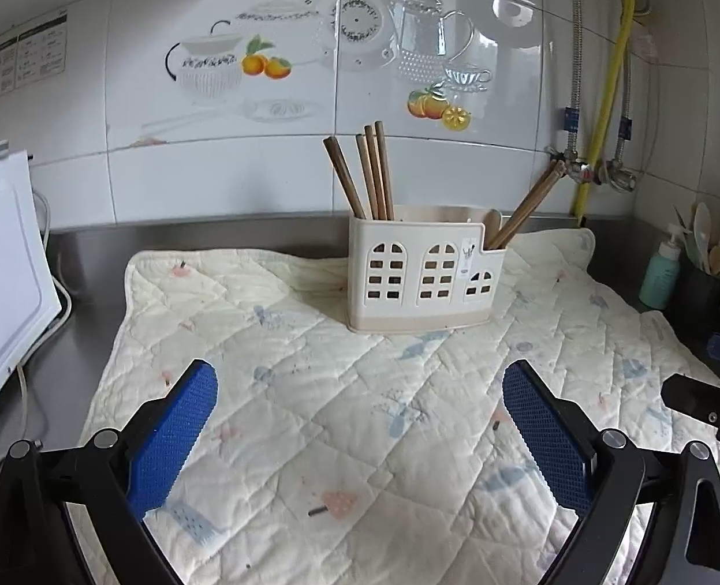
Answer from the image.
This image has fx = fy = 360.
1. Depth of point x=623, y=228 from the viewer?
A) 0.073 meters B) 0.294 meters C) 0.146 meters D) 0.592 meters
D)
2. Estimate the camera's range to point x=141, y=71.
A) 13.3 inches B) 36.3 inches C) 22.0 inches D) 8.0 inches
A)
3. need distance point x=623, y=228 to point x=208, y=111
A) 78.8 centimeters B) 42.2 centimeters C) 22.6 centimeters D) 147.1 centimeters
A)
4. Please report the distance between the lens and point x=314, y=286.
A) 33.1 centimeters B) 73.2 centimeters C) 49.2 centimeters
C)
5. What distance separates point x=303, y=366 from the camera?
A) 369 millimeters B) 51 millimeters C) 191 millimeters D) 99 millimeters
A)
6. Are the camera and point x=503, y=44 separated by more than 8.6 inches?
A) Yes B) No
A)
